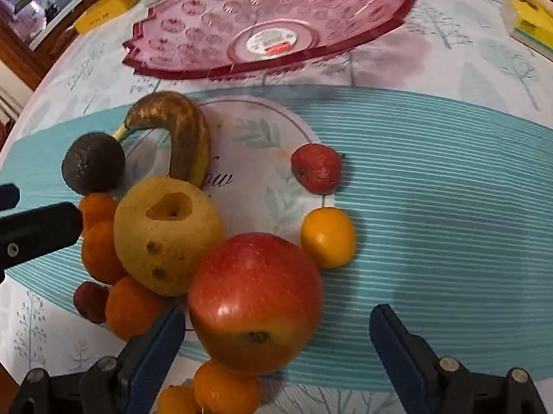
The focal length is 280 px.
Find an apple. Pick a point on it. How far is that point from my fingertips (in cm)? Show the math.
Where the fingertips would meet: pixel (279, 308), depth ~ 12.9 cm
Apple: pixel (257, 291), depth ~ 11.0 cm
Forward = object depth - fingertip depth = 11.0 - 12.9 = -1.9 cm
Right of the fingertips ~ -0.9 cm
Down from the fingertips ~ -1.3 cm
Total distance = sqrt(forward**2 + right**2 + down**2) = sqrt((-1.9)**2 + (-0.9)**2 + (-1.3)**2) = 2.5 cm
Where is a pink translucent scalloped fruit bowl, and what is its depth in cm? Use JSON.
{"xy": [274, 13], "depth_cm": 25.6}
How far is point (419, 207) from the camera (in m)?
0.164
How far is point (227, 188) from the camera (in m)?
0.195
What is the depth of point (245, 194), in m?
0.191
